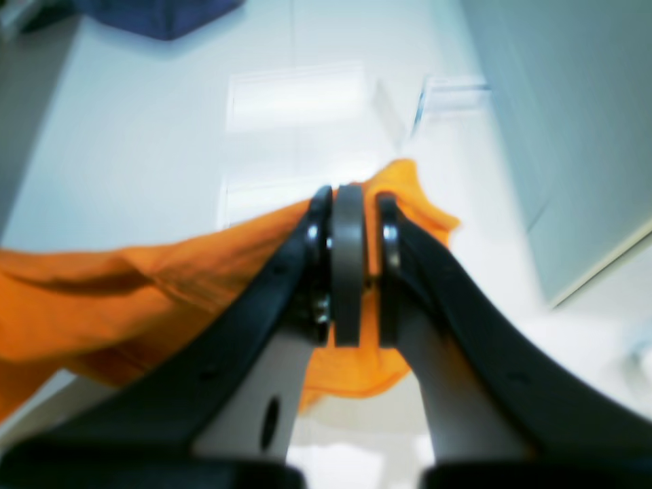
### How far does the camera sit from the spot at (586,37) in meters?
0.328

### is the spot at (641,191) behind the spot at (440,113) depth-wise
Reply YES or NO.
NO.

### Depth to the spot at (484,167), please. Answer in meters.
0.506

